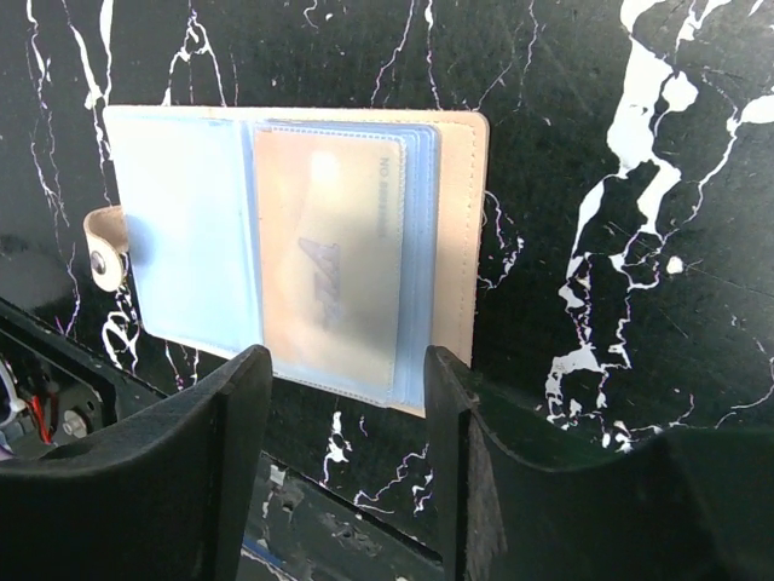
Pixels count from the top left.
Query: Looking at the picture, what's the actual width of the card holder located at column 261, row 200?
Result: 9.9 centimetres.
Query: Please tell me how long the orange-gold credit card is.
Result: 9.1 centimetres.
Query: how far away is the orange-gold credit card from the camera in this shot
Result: 17.0 centimetres.
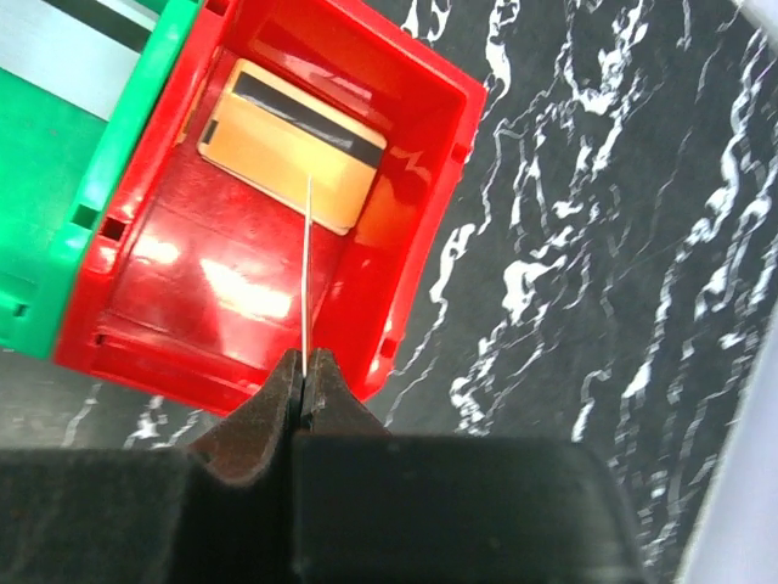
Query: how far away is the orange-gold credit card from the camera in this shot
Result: 27.0 centimetres.
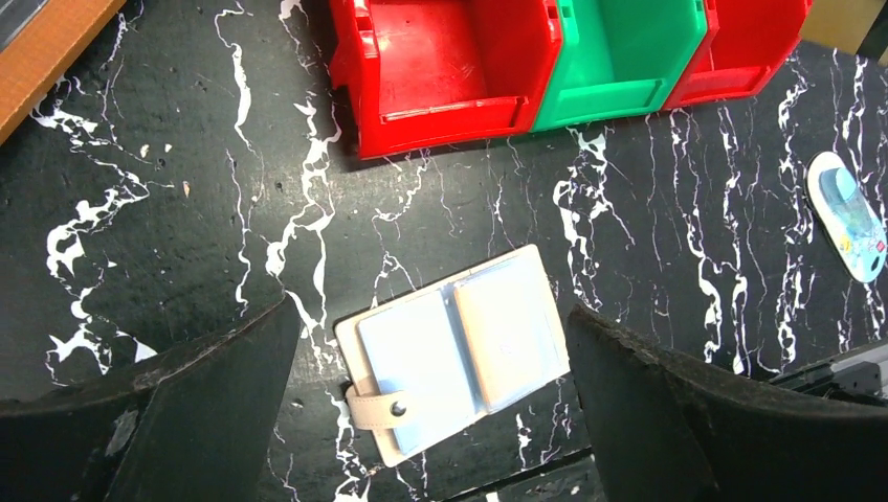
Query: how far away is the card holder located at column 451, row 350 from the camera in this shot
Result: 30.8 centimetres.
